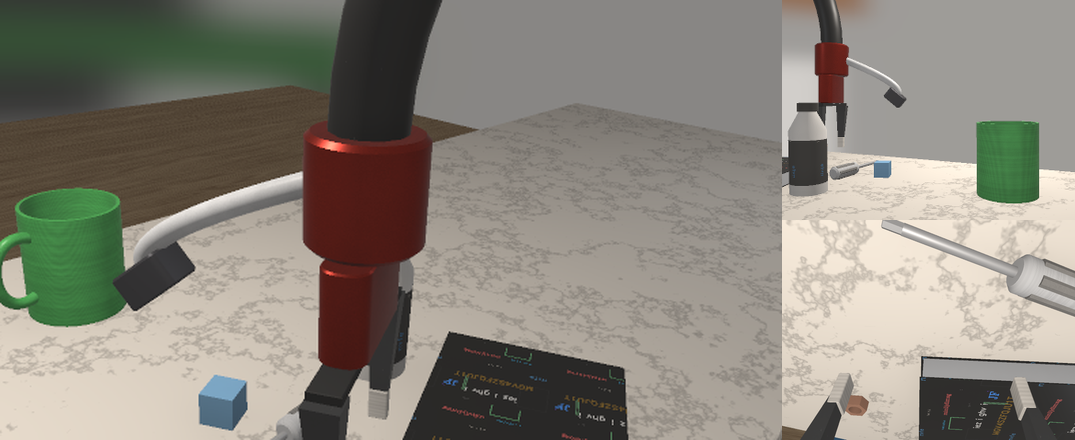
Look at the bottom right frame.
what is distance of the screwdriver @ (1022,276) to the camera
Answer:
12.0 cm
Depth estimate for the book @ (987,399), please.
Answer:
18.8 cm
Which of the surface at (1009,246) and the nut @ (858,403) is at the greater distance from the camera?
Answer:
The nut @ (858,403)
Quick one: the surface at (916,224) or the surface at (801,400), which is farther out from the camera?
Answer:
The surface at (801,400)
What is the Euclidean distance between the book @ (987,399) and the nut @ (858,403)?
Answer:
11.8 cm
